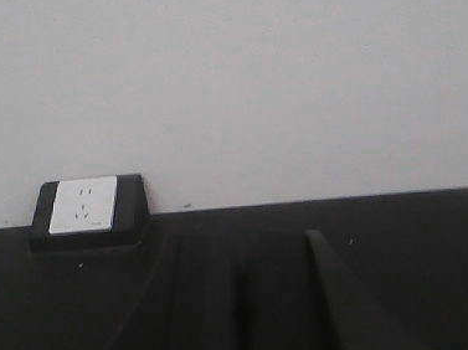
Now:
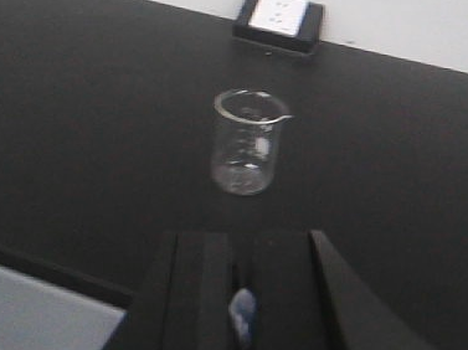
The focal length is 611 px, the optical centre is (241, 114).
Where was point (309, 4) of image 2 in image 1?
[119, 179]
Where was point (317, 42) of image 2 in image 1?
[146, 222]
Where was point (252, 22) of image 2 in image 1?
[53, 228]
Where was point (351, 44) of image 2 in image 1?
[189, 207]
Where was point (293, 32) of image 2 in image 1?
[108, 224]
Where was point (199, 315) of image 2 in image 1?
on the gripper
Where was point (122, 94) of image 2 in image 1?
out of view
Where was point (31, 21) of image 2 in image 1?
out of view
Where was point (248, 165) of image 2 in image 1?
out of view
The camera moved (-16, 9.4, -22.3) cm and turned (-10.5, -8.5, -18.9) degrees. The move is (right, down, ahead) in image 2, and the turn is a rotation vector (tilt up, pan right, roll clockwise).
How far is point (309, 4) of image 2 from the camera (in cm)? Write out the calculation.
Match in image 1: (119, 179)
Lens distortion: small
Corrected for the turn = (119, 179) rotated by (10.5, 8.5, 18.9) degrees = (214, 41)
Parallax in x = 214 - 309 = -95 px
Pixels from centre = 214 - 241 = -27 px
Depth = (focal length × move right - pixels from centre × move ahead) / parallax = (611 × (-16) - (-27) × (-22.3)) / (-95) = (-9776 - 602.1) / (-95) = -10378.1 / (-95) = 109.2 cm
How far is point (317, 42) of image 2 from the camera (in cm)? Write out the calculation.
Match in image 1: (146, 222)
Lens distortion: small
Corrected for the turn = (146, 222) rotated by (10.5, 8.5, 18.9) degrees = (226, 89)
Parallax in x = 226 - 317 = -91 px
Pixels from centre = 226 - 241 = -15 px
Depth = (focal length × move right - pixels from centre × move ahead) / parallax = (611 × (-16) - (-15) × (-22.3)) / (-91) = (-9776 - 334.5) / (-91) = -10110.5 / (-91) = 111.1 cm
